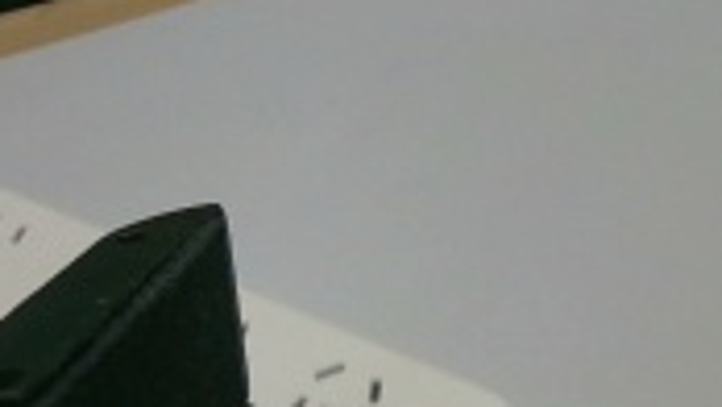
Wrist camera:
- Guess how far the power strip near (363, 404) is from the lens. Measure in cm. Round it. Digits only.
= 22
- Of pixel (699, 218) and pixel (367, 151), which sits deeper in the scene?
= pixel (367, 151)
- Between pixel (508, 396) and pixel (533, 134), what's closest to the camera?
= pixel (508, 396)
- Of pixel (661, 180) and pixel (43, 14), which lies nearer to the camera?
= pixel (661, 180)
- I'm wondering how far the power strip near (363, 404) is from pixel (533, 134). Measure in cm. Round it. Digits only.
= 20
- Where along the depth axis is pixel (670, 388), counting from the camera, in cm? Round it. Digits only.
= 25
- How far apart, point to point, are pixel (699, 218) and pixel (43, 14), in cm? Round it. Digits only.
= 39
- Distance, pixel (508, 396) to pixel (367, 151), in cm? Round it. Digits only.
= 15
